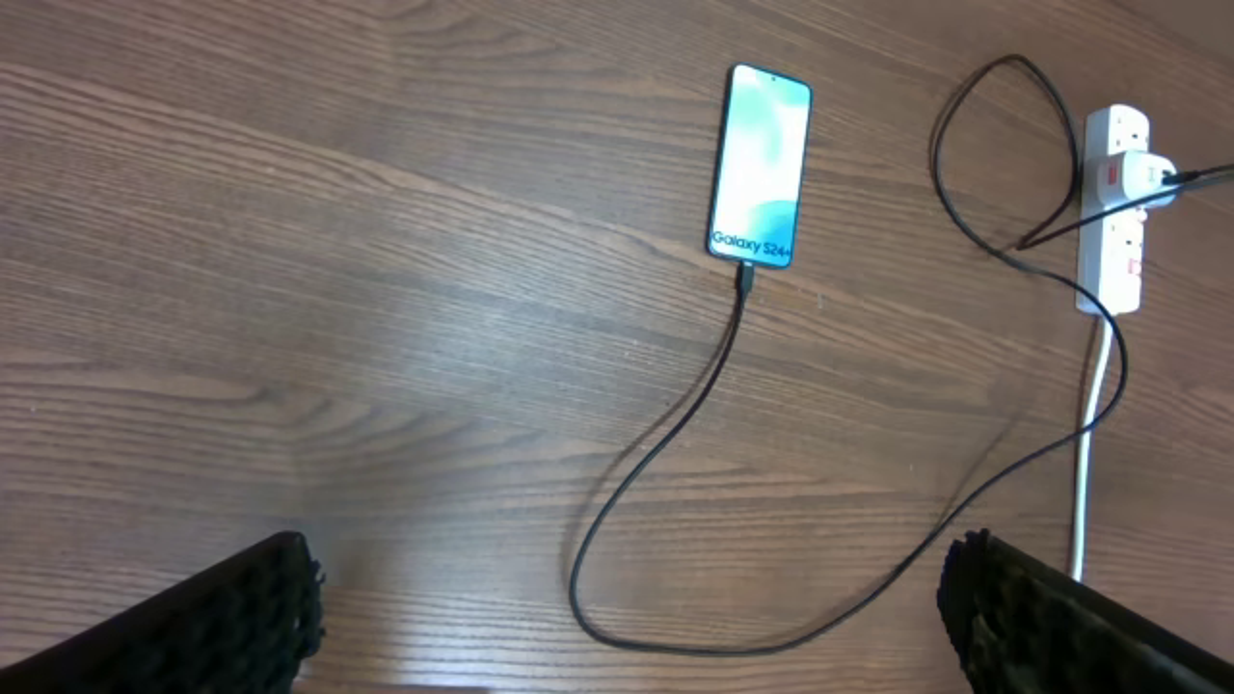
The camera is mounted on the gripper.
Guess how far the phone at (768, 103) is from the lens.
50.2 cm
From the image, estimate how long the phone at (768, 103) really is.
15.5 cm
